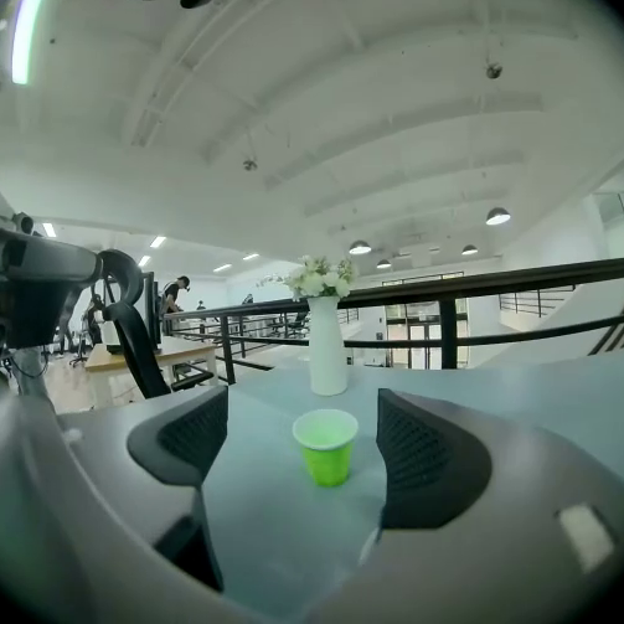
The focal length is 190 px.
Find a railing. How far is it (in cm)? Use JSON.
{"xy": [442, 292], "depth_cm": 58.9}
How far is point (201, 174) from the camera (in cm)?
267.1
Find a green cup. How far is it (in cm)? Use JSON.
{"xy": [325, 433], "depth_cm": 19.6}
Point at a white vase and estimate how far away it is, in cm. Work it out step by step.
Location: (325, 345)
Edges: (309, 346), (342, 345)
Size in pixels = √((342 − 309)² + (346 − 345)²) = 33 px
True size ≈ 8.1 cm
Depth = focal length × true size / size in pixels = 190 × 8.1 / 33 = 46.6 cm
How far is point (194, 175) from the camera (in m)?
2.577
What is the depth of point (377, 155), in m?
3.012
